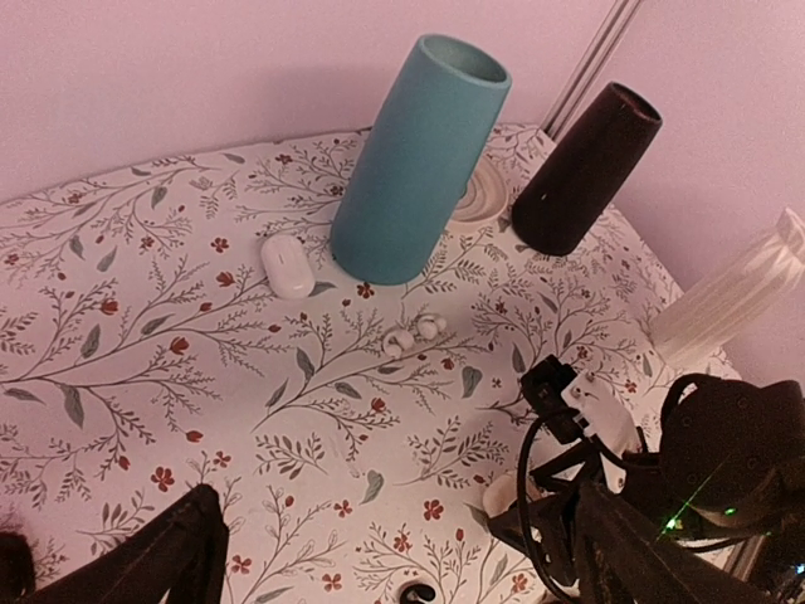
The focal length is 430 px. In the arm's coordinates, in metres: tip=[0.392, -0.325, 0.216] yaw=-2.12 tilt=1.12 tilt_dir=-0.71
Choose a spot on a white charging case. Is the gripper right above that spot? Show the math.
White charging case: pixel (289, 271)
Where the gripper would land: (302, 548)
Gap right in the image ≈ -0.038 m
Gap up in the image ≈ 0.213 m
Image right, in the arm's axes = (cos(yaw), sin(yaw)) = (cos(-2.12), sin(-2.12)) = (-0.522, -0.853)
Image up, in the arm's axes = (-sin(yaw), cos(yaw)) = (0.853, -0.522)
Move = gap right × image right + gap up × image up = -0.038 × (-0.522, -0.853) + 0.213 × (0.853, -0.522) = (0.202, -0.079) m
New position = tip + move = (0.392, -0.325) + (0.202, -0.079) = (0.594, -0.404) m
Distance to move = √(0.202² + (-0.079)²) = 0.217 m
Lined up (within 0.02 m)? 0.217 ≥ 0.02, so no
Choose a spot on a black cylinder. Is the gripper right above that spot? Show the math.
Black cylinder: pixel (599, 151)
Where the gripper would land: (302, 548)
Gap right in the image ≈ 0.230 m
Gap up in the image ≈ 0.339 m
Image right, in the arm's axes = (cos(yaw), sin(yaw)) = (cos(-2.12), sin(-2.12)) = (-0.522, -0.853)
Image up, in the arm's axes = (-sin(yaw), cos(yaw)) = (0.853, -0.522)
Move = gap right × image right + gap up × image up = 0.230 × (-0.522, -0.853) + 0.339 × (0.853, -0.522) = (0.169, -0.373) m
New position = tip + move = (0.392, -0.325) + (0.169, -0.373) = (0.561, -0.698) m
Distance to move = √(0.169² + (-0.373)²) = 0.409 m
Lined up (within 0.02 m)? 0.409 ≥ 0.02, so no
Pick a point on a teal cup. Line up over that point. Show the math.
Teal cup: pixel (437, 116)
Where the gripper would land: (302, 548)
Gap right in the image ≈ 0.032 m
Gap up in the image ≈ 0.233 m
Image right, in the arm's axes = (cos(yaw), sin(yaw)) = (cos(-2.12), sin(-2.12)) = (-0.522, -0.853)
Image up, in the arm's axes = (-sin(yaw), cos(yaw)) = (0.853, -0.522)
Move = gap right × image right + gap up × image up = 0.032 × (-0.522, -0.853) + 0.233 × (0.853, -0.522) = (0.182, -0.149) m
New position = tip + move = (0.392, -0.325) + (0.182, -0.149) = (0.574, -0.474) m
Distance to move = √(0.182² + (-0.149)²) = 0.235 m
Lined up already (within 0.02 m)? 0.235 ≥ 0.02, so no
